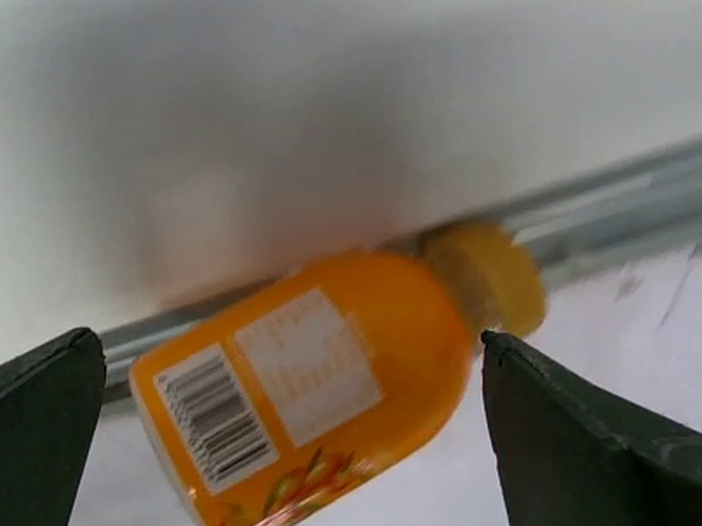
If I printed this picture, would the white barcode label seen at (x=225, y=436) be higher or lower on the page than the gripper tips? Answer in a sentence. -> In the picture, the white barcode label seen at (x=225, y=436) appears lower than the gripper tips.
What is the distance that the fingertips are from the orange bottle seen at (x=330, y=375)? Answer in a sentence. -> The straight-line distance between the gripper tips and the orange bottle seen at (x=330, y=375) is 30 mm.
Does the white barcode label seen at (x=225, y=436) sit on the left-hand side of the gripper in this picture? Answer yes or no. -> Yes
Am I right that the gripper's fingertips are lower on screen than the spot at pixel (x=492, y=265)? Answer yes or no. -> Yes.
